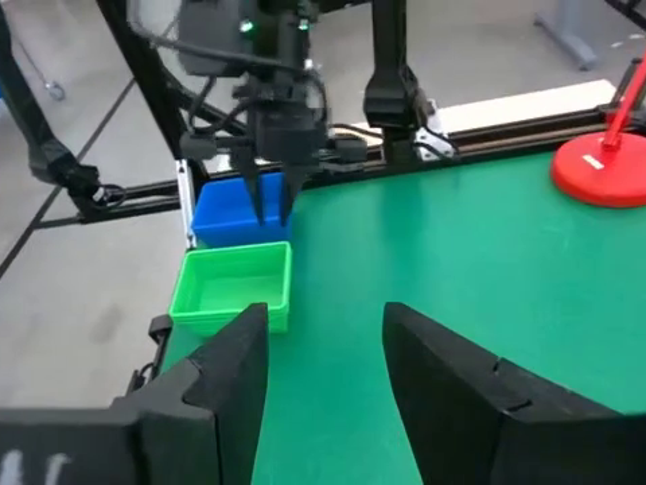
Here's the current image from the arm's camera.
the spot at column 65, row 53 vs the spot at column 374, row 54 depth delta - 378 centimeters
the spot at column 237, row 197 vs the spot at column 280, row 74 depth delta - 30 centimeters
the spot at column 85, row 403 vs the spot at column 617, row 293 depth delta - 100 centimeters
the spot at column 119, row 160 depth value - 281 centimeters
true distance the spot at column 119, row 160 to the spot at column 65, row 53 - 261 centimeters
